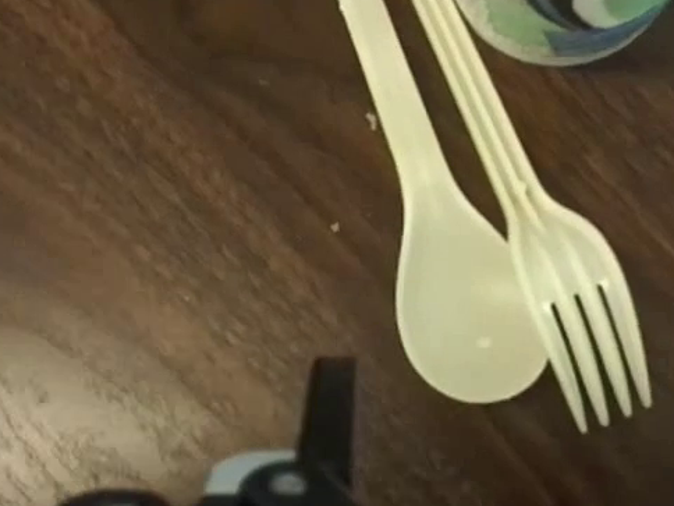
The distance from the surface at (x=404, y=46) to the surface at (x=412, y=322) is 73 mm.
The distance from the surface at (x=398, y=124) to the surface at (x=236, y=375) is 77 mm.
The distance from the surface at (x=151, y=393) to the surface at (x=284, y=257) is 48 mm.
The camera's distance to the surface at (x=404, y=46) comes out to 271 mm.
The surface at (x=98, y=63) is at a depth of 276 mm.
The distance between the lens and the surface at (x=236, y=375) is 257 mm.
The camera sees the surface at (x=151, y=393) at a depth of 258 mm.
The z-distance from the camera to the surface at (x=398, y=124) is 267 mm.
